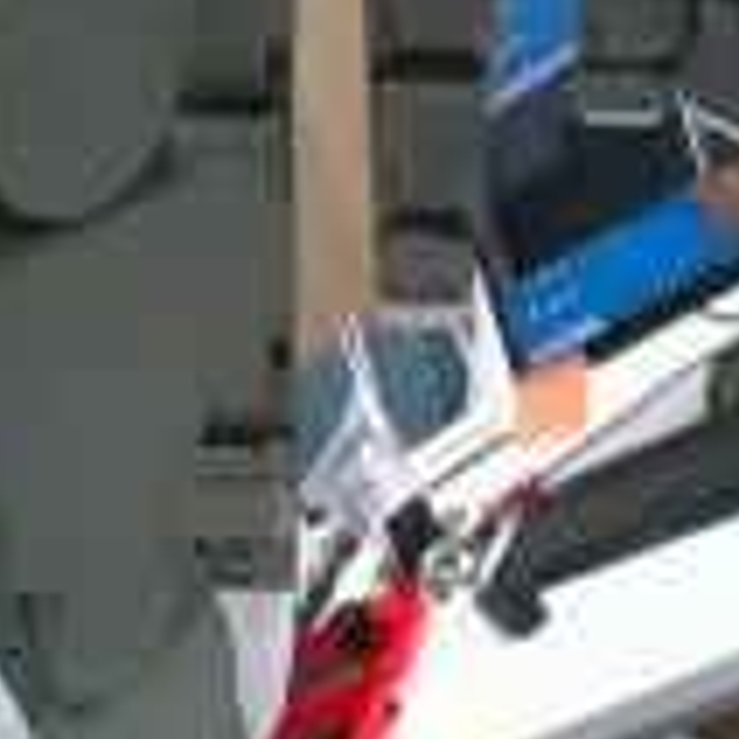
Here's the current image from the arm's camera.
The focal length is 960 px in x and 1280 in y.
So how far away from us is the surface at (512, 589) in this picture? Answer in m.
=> 0.735m
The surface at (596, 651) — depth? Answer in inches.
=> 25.2in
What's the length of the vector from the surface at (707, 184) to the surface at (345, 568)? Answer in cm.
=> 53.0cm
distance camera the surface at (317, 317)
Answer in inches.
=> 113.0in
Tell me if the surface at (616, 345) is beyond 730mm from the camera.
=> yep
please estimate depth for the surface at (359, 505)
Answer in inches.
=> 41.4in
